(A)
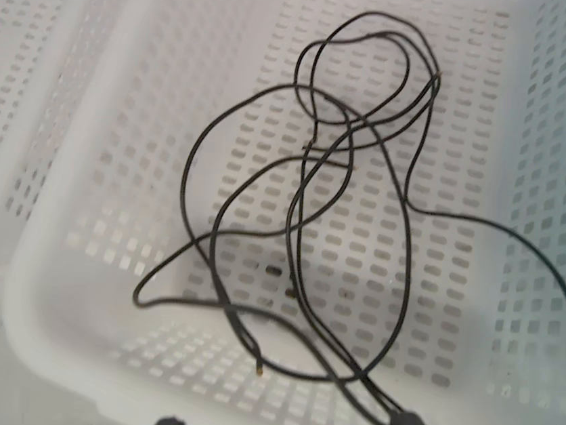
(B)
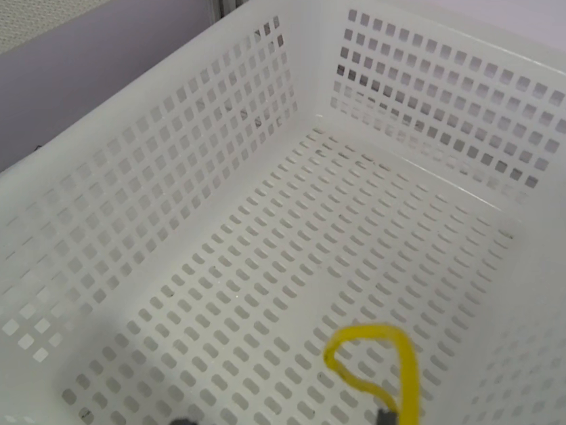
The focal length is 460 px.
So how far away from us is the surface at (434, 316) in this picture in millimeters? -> Roughly 286 mm.
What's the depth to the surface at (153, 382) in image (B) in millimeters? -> 270 mm.
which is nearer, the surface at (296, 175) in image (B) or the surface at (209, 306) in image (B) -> It looks like the surface at (209, 306) in image (B) is nearer.
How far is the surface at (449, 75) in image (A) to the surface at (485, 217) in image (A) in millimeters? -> Straight line: 100 mm.
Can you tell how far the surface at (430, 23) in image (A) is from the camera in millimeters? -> Approximately 335 mm.
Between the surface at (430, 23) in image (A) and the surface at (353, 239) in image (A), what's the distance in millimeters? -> Estimated: 168 mm.
